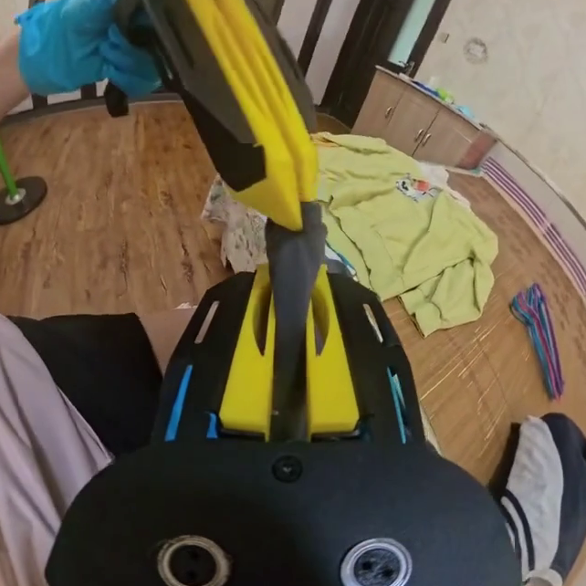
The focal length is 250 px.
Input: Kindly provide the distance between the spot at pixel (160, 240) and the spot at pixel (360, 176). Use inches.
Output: 37.1 in
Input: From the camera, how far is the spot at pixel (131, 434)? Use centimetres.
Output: 17.8 cm
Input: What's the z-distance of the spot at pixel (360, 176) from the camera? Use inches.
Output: 26.2 in
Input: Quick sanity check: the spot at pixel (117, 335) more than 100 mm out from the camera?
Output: yes
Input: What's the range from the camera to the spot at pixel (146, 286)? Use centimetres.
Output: 96.6 cm
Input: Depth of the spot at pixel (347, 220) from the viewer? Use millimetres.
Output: 550 mm
